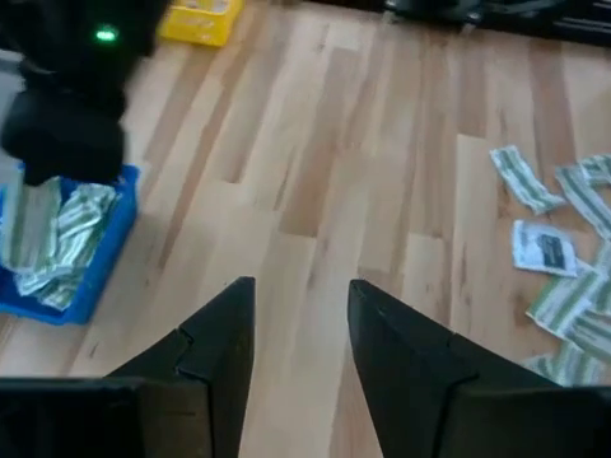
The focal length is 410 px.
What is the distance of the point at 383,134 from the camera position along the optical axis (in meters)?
0.483

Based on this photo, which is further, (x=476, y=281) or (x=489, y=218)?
(x=489, y=218)

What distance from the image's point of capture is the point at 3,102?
1557 mm

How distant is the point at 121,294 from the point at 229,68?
31.5 centimetres

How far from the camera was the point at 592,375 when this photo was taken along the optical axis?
0.366m

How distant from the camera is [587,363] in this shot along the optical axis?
371 mm

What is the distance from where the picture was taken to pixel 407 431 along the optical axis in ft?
0.246

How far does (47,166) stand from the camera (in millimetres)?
206

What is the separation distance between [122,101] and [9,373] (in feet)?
0.819

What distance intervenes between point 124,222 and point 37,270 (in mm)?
83

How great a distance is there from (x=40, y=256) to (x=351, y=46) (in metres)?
0.451

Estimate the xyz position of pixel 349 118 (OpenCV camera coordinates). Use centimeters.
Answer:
(5.0, -12.9, 49.1)

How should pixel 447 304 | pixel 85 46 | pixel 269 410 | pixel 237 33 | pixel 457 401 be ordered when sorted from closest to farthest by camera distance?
pixel 457 401 < pixel 85 46 < pixel 269 410 < pixel 447 304 < pixel 237 33

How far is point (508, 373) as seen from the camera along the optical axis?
0.063 meters

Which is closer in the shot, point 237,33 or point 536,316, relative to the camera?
point 536,316

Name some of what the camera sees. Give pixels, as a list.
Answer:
- green-and-white strip (22, 219)

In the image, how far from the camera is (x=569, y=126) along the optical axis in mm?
510

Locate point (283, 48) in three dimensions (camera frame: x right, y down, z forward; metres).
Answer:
(-0.030, -0.237, 0.544)
